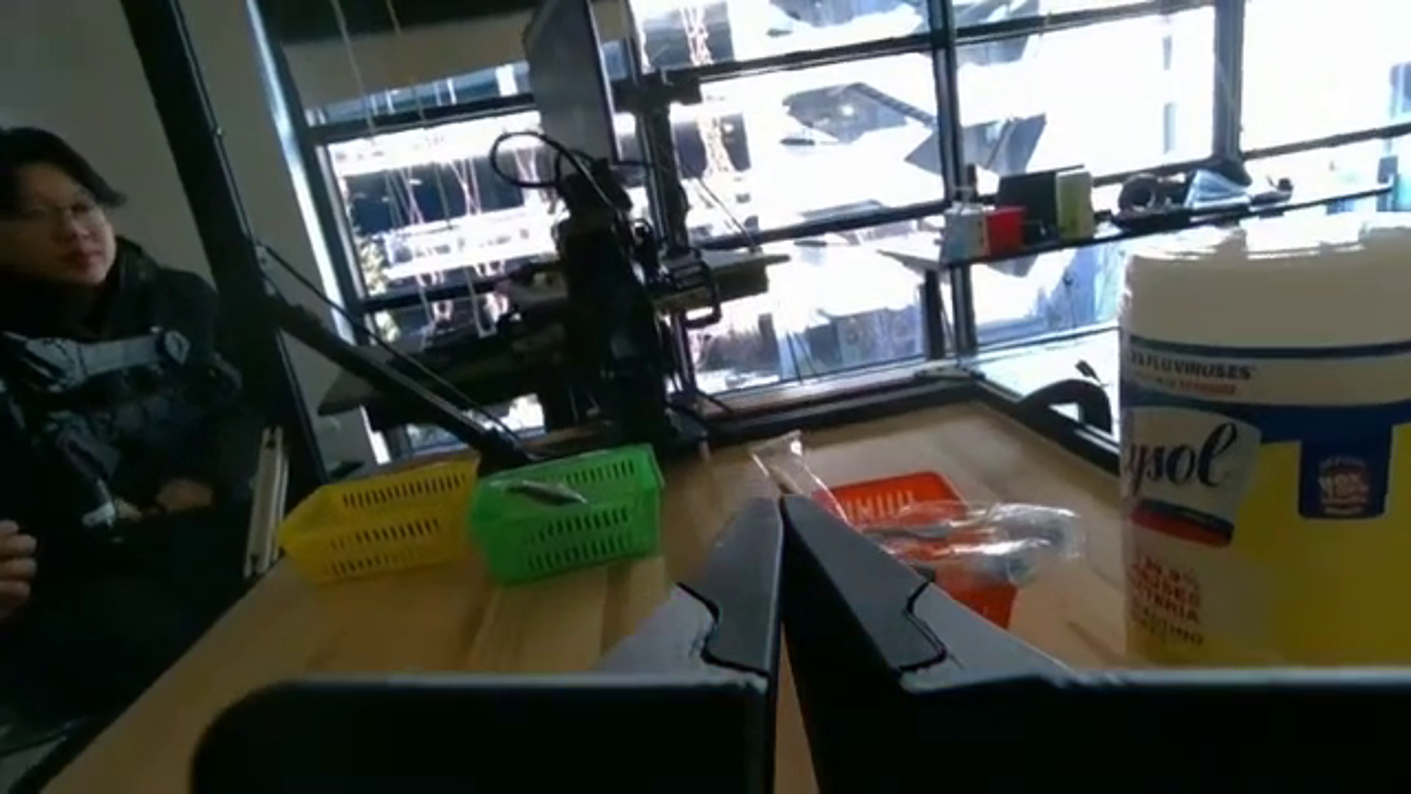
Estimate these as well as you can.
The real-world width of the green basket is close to 6 inches.
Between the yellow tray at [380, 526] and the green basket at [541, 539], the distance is 6 inches.
